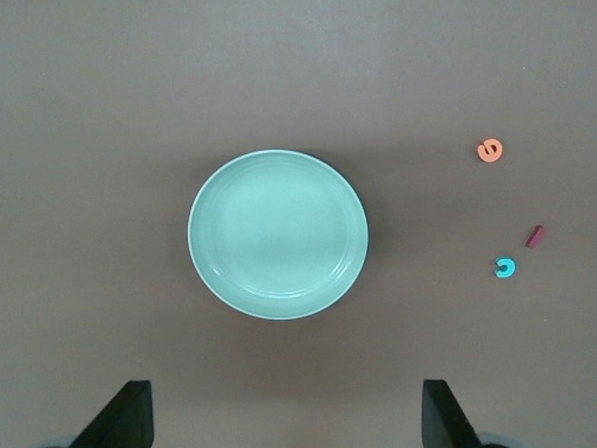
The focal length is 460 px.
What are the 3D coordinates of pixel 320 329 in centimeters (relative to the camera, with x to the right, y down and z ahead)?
(2.8, 13.1, 57.1)

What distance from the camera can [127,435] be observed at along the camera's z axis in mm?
134

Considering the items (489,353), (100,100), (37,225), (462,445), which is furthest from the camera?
(489,353)

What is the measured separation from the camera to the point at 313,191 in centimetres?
51.2

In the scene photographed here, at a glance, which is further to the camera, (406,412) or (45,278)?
(406,412)

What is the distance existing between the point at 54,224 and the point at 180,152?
6.79 inches

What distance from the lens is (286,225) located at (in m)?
0.527

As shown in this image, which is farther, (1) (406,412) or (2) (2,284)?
(1) (406,412)

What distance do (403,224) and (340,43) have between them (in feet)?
0.688

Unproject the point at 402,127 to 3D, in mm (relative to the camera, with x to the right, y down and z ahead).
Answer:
(113, -104, 493)

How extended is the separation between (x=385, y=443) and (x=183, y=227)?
39.6 centimetres

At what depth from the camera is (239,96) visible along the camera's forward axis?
0.489m

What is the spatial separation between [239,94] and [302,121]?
0.237 ft

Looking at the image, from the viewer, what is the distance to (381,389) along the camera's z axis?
1.955 feet

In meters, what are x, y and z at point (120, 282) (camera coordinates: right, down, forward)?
(-0.212, 0.069, 0.558)

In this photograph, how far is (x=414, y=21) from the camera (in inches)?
18.13

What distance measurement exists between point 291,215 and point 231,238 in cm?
7.5

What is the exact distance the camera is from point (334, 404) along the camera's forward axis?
605mm

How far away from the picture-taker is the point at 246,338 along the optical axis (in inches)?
22.74

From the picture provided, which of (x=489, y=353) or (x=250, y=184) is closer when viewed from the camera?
(x=250, y=184)

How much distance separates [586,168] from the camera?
0.501m

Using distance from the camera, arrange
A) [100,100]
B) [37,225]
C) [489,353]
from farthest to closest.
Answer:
[489,353], [37,225], [100,100]

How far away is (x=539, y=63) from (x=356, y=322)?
0.356 m
